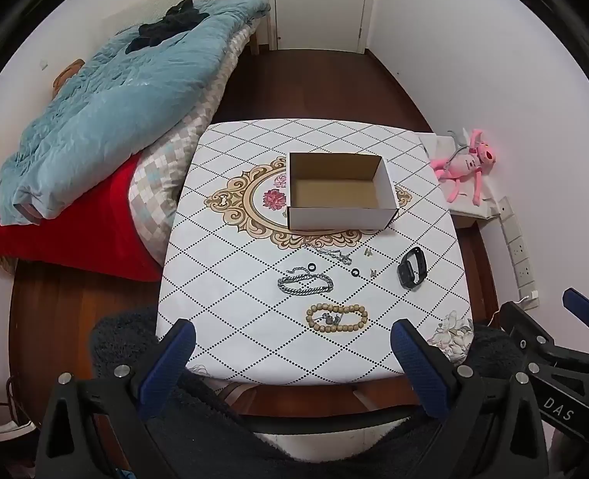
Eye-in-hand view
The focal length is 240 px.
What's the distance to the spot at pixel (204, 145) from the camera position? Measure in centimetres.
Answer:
50.4 cm
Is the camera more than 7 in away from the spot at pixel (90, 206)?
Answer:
yes
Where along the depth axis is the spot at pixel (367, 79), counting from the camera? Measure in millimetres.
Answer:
1484 mm
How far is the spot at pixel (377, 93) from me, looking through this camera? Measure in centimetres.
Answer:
139.1 cm
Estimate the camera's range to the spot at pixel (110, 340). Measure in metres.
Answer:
0.254 m
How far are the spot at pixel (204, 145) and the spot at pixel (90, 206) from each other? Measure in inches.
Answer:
12.1 in
